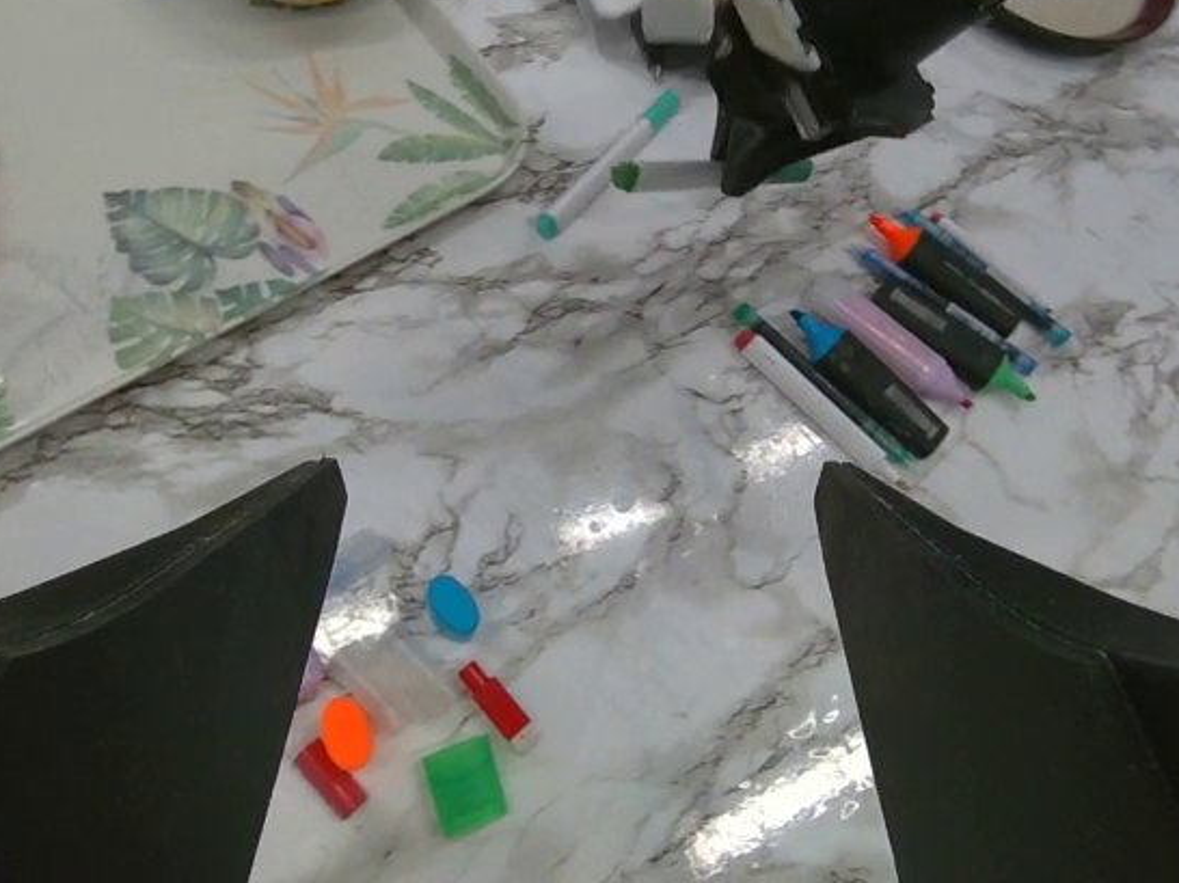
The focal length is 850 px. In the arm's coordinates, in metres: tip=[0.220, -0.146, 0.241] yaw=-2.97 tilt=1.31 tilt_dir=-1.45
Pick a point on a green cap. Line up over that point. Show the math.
Green cap: pixel (463, 780)
Going straight down, the gripper lands at: (493, 642)
Error right in the picture ≈ -0.009 m
Error up in the picture ≈ -0.052 m
Picture right, in the arm's axes = (cos(yaw), sin(yaw)) = (cos(-2.97), sin(-2.97)) = (-0.985, -0.171)
Picture up, in the arm's axes = (-sin(yaw), cos(yaw)) = (0.171, -0.985)
Move = error right · picture right + error up · picture up = -0.009 · (-0.985, -0.171) + (-0.052) · (0.171, -0.985) = (0.000, 0.053) m
Target = tip + move = (0.220, -0.146) + (0.000, 0.053) = (0.220, -0.093) m
Distance to move = √(0.000² + 0.053²) = 0.053 m
Lined up already (within 0.02 m)? 0.053 ≥ 0.02, so no
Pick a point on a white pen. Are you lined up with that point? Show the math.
White pen: pixel (581, 193)
Going straight down, the gripper lands at: (493, 642)
Error right in the picture ≈ 0.032 m
Error up in the picture ≈ 0.223 m
Picture right, in the arm's axes = (cos(yaw), sin(yaw)) = (cos(-2.97), sin(-2.97)) = (-0.985, -0.171)
Picture up, in the arm's axes = (-sin(yaw), cos(yaw)) = (0.171, -0.985)
Move = error right · picture right + error up · picture up = 0.032 · (-0.985, -0.171) + 0.223 · (0.171, -0.985) = (0.007, -0.225) m
Target = tip + move = (0.220, -0.146) + (0.007, -0.225) = (0.227, -0.371) m
Distance to move = √(0.007² + (-0.225)²) = 0.225 m
Lined up (within 0.02 m)? 0.225 ≥ 0.02, so no
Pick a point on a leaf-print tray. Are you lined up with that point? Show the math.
Leaf-print tray: pixel (188, 150)
Going straight down, the gripper lands at: (493, 642)
Error right in the picture ≈ -0.161 m
Error up in the picture ≈ 0.222 m
Picture right, in the arm's axes = (cos(yaw), sin(yaw)) = (cos(-2.97), sin(-2.97)) = (-0.985, -0.171)
Picture up, in the arm's axes = (-sin(yaw), cos(yaw)) = (0.171, -0.985)
Move = error right · picture right + error up · picture up = -0.161 · (-0.985, -0.171) + 0.222 · (0.171, -0.985) = (0.197, -0.191) m
Target = tip + move = (0.220, -0.146) + (0.197, -0.191) = (0.417, -0.337) m
Distance to move = √(0.197² + (-0.191)²) = 0.274 m
Lined up (within 0.02 m)? 0.274 ≥ 0.02, so no
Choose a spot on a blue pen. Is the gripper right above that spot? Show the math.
Blue pen: pixel (871, 257)
Going straight down, the gripper lands at: (493, 642)
Error right in the picture ≈ 0.193 m
Error up in the picture ≈ 0.207 m
Picture right, in the arm's axes = (cos(yaw), sin(yaw)) = (cos(-2.97), sin(-2.97)) = (-0.985, -0.171)
Picture up, in the arm's axes = (-sin(yaw), cos(yaw)) = (0.171, -0.985)
Move = error right · picture right + error up · picture up = 0.193 · (-0.985, -0.171) + 0.207 · (0.171, -0.985) = (-0.155, -0.237) m
Target = tip + move = (0.220, -0.146) + (-0.155, -0.237) = (0.065, -0.383) m
Distance to move = √((-0.155)² + (-0.237)²) = 0.283 m
Lined up (within 0.02 m)? 0.283 ≥ 0.02, so no
